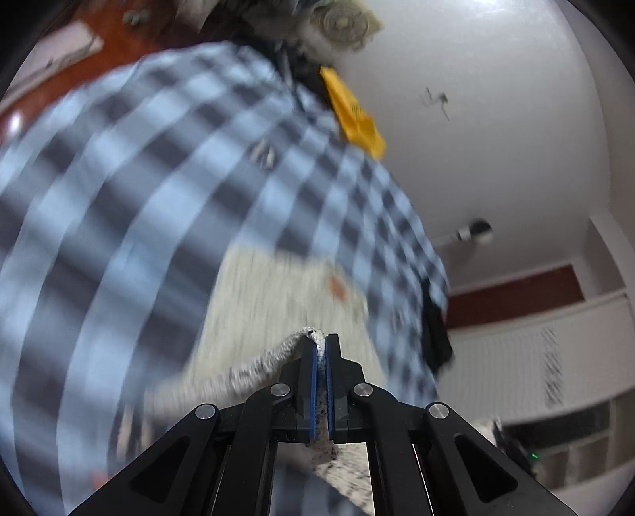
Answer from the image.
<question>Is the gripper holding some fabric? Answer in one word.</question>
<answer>Yes</answer>
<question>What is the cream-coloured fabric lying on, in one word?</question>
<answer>Bed</answer>
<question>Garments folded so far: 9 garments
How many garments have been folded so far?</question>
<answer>9 garments</answer>
<question>Looking at this photo, what's the depth of point <246, 146>?</question>
<answer>44 cm</answer>
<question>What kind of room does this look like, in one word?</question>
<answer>Bedroom</answer>
<question>I want to know how far point <151, 299> is from the camera.</question>
<answer>26 cm</answer>
